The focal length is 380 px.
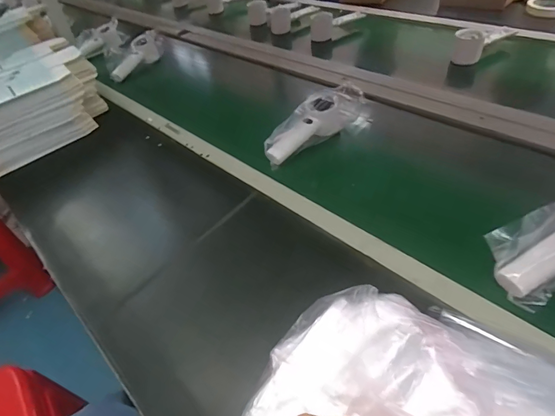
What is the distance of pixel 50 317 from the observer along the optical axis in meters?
1.273

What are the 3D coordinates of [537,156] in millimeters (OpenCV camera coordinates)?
(405, -81, 621)

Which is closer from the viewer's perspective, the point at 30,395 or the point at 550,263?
the point at 550,263

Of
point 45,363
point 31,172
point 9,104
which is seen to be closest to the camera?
point 9,104

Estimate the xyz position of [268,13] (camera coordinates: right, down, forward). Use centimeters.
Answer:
(-2.7, -53.7, 104.9)

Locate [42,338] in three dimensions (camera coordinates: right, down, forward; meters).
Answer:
(-0.805, 0.447, 1.256)

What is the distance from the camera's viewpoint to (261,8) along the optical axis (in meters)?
1.108

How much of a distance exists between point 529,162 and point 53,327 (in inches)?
55.88

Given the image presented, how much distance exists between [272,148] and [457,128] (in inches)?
12.38

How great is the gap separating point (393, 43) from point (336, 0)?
497 millimetres

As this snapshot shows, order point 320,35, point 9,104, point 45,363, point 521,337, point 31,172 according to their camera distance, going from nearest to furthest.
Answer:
point 521,337, point 9,104, point 31,172, point 320,35, point 45,363

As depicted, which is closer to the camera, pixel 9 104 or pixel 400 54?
pixel 9 104

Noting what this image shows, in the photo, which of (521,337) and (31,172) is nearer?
(521,337)

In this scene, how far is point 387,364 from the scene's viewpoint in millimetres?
360

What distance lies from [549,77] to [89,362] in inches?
70.13

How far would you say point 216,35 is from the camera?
1.128m

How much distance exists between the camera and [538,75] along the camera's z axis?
1.260m

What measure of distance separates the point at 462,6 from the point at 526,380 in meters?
0.960

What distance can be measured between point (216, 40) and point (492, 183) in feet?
2.820

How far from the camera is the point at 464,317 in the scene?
16.30 inches

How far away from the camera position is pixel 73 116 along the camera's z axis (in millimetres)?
735

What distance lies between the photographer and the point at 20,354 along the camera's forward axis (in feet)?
4.062

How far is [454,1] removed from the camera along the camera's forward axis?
3.294ft
